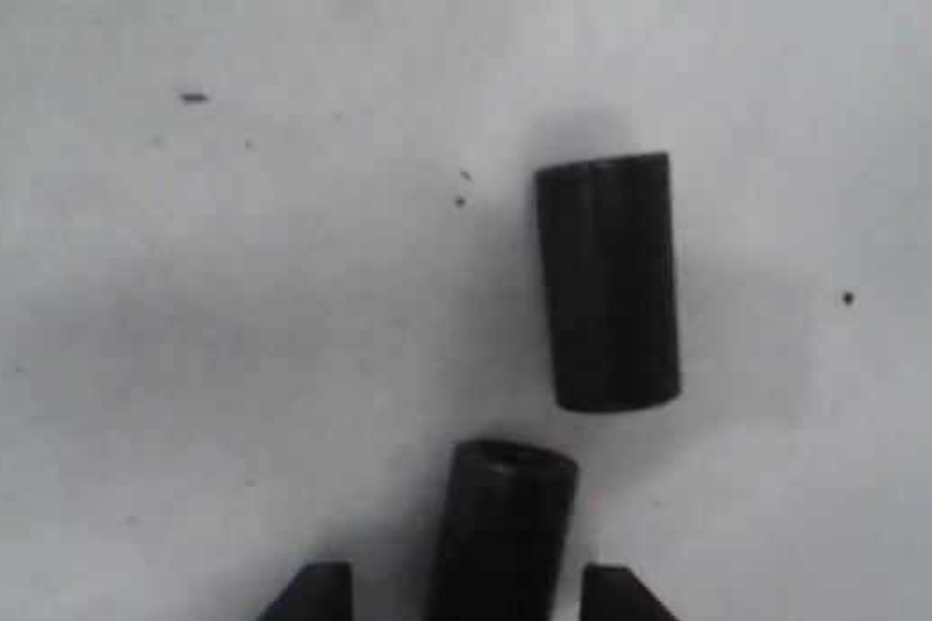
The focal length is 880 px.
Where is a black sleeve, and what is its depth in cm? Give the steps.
Position in the image: (496, 568)
Edges: (432, 562), (557, 586)
Size in the image = sqrt((557 - 432)^2 + (586 - 562)^2) = 127 px
True size: about 1.7 cm
Distance from the camera = focal length * true size / size in the image = 880 * 1.7 / 127 = 11.8 cm
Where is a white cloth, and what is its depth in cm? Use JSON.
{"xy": [104, 324], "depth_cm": 11.0}
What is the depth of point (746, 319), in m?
0.143
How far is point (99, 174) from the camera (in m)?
0.106
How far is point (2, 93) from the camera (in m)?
0.101
